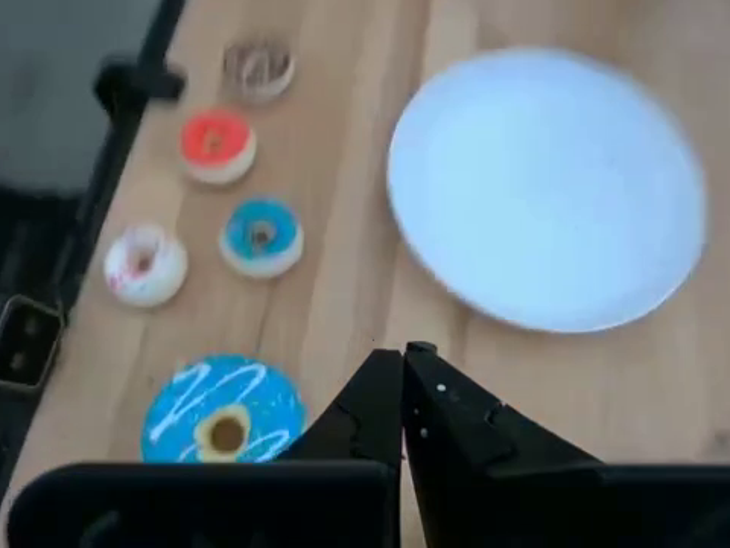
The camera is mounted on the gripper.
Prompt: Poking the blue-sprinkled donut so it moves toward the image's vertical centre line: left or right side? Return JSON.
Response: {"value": "left"}

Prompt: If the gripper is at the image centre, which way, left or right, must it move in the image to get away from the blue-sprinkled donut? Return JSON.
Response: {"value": "right"}

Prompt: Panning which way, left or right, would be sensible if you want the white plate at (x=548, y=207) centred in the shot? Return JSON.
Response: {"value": "right"}

